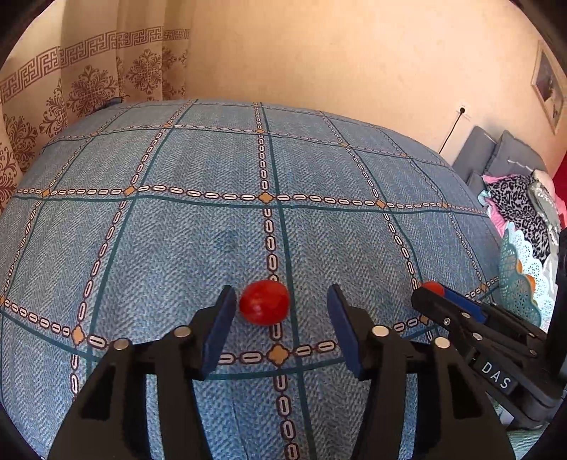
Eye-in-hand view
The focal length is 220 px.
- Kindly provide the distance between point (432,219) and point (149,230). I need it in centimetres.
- about 29.5cm
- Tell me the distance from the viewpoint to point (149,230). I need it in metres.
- about 0.140m
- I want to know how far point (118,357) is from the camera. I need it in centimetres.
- about 5.1cm
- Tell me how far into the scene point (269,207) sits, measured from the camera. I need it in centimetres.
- about 18.4cm
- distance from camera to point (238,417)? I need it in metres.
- about 0.085m
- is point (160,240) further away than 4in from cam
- yes
